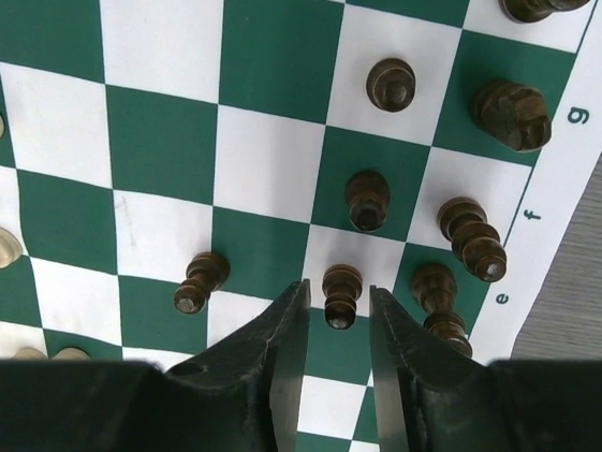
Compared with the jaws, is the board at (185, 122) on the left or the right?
left
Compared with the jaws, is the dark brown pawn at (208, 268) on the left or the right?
left
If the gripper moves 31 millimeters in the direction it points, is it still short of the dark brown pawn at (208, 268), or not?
no
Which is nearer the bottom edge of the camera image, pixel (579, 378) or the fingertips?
pixel (579, 378)
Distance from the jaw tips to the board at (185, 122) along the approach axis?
4.3 centimeters
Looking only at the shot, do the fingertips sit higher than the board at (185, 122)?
no
